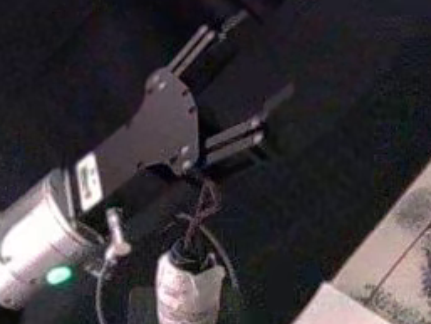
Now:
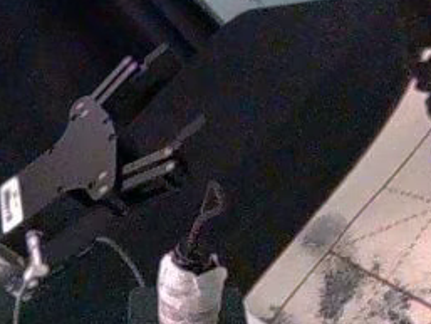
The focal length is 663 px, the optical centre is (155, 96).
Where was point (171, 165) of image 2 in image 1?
[259, 137]
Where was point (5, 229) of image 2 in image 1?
[84, 206]
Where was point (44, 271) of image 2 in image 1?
[126, 249]
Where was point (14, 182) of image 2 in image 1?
[91, 158]
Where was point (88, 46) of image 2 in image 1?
[152, 21]
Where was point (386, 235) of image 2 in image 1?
out of view
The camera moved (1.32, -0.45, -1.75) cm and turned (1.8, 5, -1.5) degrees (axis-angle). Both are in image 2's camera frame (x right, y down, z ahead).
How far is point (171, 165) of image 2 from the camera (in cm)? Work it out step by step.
In image 1: (259, 137)
Lens distortion: small
With the camera's turn undone = (259, 137) rotated by (-1.8, -5, 1.5) degrees = (199, 159)
Disparity in x = 199 - 171 = 28 px
Pixels from centre = 199 - 155 = 44 px
Depth = (focal length * move right - pixels from centre * move ahead) / disparity = (663 * 1.32 - 44 * (-1.75)) / 28 = (875.16 - (-77)) / 28 = 952.16 / 28 = 34.0 cm
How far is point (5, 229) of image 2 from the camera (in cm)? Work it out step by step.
In image 1: (84, 206)
Lens distortion: small
With the camera's turn undone = (84, 206) rotated by (-1.8, -5, 1.5) degrees = (21, 226)
Disparity in x = 21 - 5 = 16 px
Pixels from centre = 21 - 155 = -134 px
Depth = (focal length * move right - pixels from centre * move ahead) / disparity = (663 * 1.32 - (-134) * (-1.75)) / 16 = (875.16 - 234.5) / 16 = 640.66 / 16 = 40.0 cm
